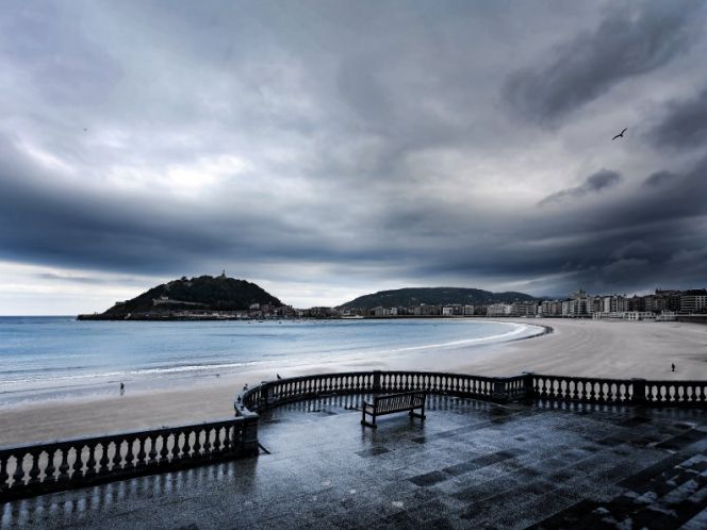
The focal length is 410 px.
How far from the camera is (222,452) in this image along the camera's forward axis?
9169 mm

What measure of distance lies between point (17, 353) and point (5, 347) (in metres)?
16.3

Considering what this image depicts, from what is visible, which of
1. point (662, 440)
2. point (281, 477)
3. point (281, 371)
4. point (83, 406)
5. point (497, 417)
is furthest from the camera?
point (281, 371)

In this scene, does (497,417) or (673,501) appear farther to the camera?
(497,417)

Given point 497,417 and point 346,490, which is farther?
point 497,417

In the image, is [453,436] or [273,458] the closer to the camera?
[273,458]

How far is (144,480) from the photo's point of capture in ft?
26.5

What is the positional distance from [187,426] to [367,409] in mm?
6273

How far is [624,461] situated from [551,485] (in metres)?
2.56

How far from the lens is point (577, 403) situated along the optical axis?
15084mm

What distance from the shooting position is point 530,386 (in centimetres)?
1606

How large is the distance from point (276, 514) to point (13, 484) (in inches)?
191

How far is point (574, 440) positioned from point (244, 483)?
27.7ft

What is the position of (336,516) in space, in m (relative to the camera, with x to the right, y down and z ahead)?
(-0.27, 4.12, 6.64)

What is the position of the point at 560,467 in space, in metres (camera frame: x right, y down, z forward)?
(4.48, 4.41, 8.81)

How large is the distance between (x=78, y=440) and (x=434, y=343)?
244 ft

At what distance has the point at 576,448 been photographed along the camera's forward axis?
1003 centimetres

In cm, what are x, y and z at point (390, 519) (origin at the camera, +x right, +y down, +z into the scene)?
(59, 412, 655)

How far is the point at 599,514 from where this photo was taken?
22.1 ft

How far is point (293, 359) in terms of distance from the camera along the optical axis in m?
54.3

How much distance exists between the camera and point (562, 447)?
10117mm

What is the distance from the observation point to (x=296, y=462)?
905cm

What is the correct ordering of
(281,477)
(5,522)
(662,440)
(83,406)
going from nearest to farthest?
(5,522) < (281,477) < (662,440) < (83,406)
